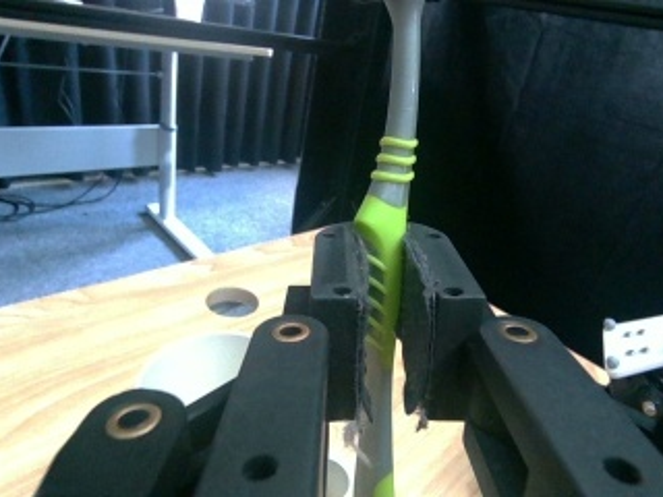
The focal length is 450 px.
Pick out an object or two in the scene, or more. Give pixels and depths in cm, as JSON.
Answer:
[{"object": "upright toothbrush", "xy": [398, 114], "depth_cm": 9.9}]

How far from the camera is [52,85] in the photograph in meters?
1.691

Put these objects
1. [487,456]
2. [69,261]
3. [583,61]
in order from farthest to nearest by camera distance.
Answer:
[69,261] > [583,61] > [487,456]

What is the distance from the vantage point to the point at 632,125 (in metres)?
1.040

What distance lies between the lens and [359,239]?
0.102 meters

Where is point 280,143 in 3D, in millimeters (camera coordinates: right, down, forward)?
(-304, -626, 2699)

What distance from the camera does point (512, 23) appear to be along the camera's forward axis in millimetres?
1173

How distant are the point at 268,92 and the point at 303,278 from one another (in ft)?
7.242

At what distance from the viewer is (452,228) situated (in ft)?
4.595

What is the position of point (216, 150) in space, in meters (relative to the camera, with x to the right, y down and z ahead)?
(-0.612, -0.524, 2.401)

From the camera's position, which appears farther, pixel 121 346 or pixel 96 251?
pixel 96 251

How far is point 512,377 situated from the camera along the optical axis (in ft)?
0.203

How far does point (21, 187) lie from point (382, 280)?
2.269 meters

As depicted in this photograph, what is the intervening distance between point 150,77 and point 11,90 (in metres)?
0.502

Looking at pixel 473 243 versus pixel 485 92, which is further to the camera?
pixel 473 243

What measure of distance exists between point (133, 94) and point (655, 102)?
5.994 feet

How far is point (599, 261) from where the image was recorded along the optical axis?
113.3 cm

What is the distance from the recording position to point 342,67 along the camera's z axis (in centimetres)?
135.1
